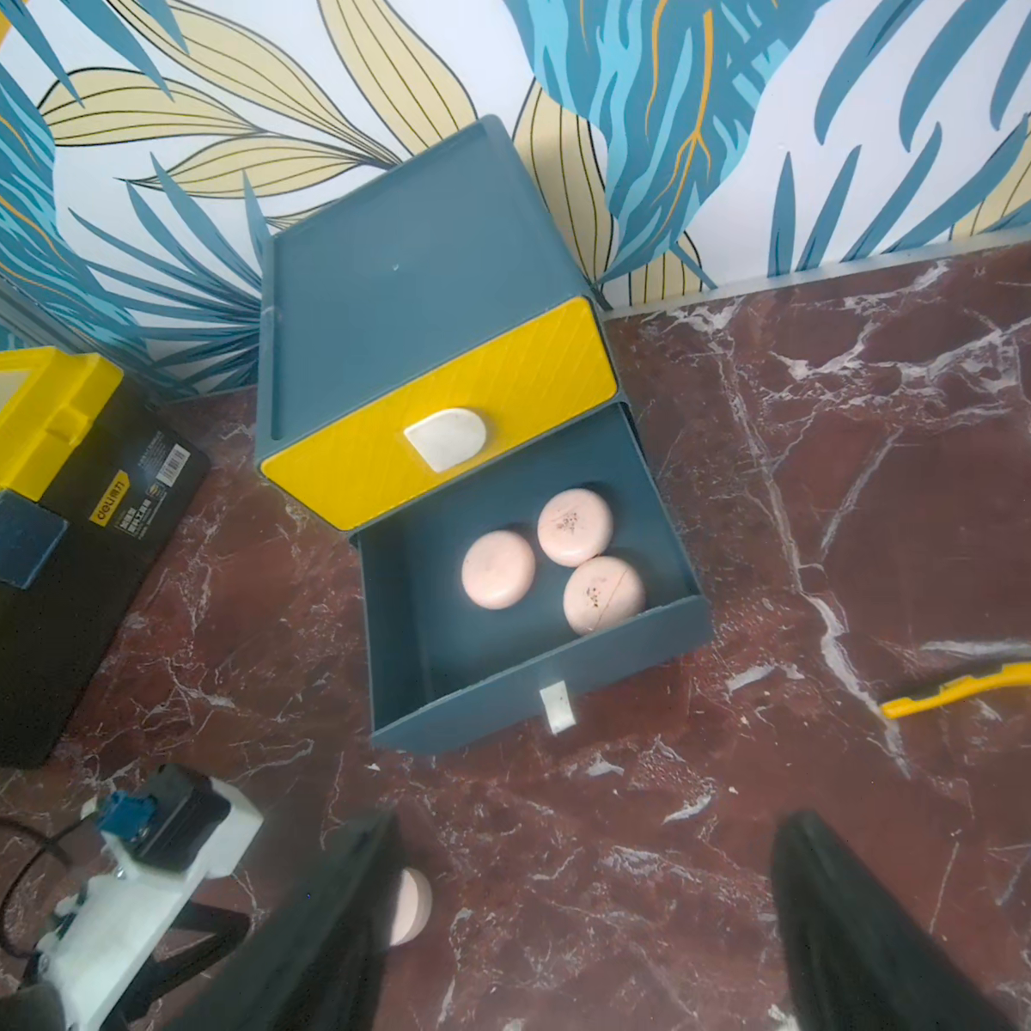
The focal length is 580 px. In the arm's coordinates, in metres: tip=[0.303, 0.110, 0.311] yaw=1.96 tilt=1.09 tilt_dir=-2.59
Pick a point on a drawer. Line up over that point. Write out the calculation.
Drawer: at (535, 377)
Where the gripper would land: (737, 907)
Offset right in the image: about -0.058 m
Offset up in the image: about 0.213 m
Image right, in the arm's axes = (cos(yaw), sin(yaw)) = (cos(1.96), sin(1.96)) = (-0.379, 0.925)
Image up, in the arm's axes = (-sin(yaw), cos(yaw)) = (-0.925, -0.379)
Move = offset right * image right + offset up * image up = -0.058 * (-0.379, 0.925) + 0.213 * (-0.925, -0.379) = (-0.175, -0.134) m
Goal = tip + move = (0.303, 0.110) + (-0.175, -0.134) = (0.128, -0.024) m
Length of the move = sqrt((-0.175)^2 + (-0.134)^2) = 0.220 m
Already lined up (within 0.02 m)? 0.220 >= 0.02, so no
